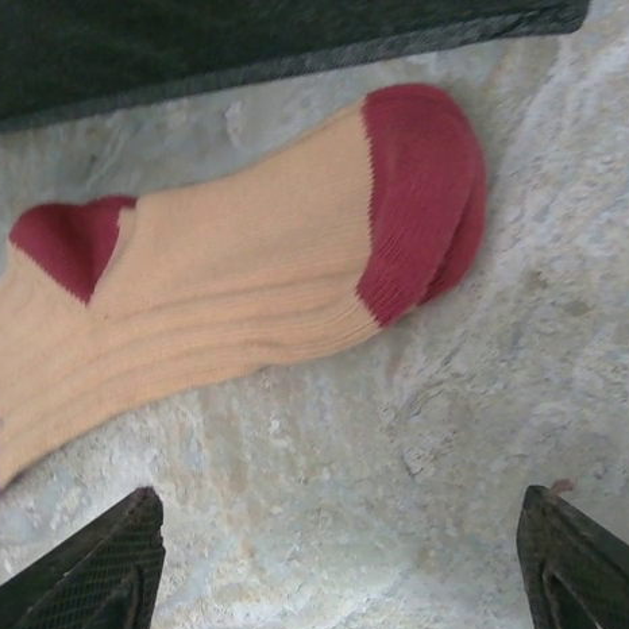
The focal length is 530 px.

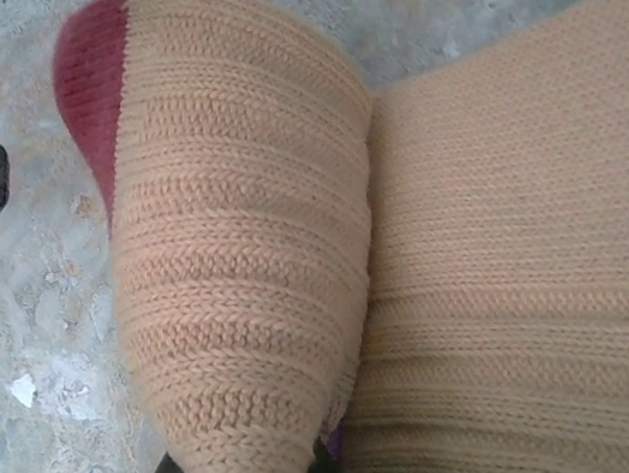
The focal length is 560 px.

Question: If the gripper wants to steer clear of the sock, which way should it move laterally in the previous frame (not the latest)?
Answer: right

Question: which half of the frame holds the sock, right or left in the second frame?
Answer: left

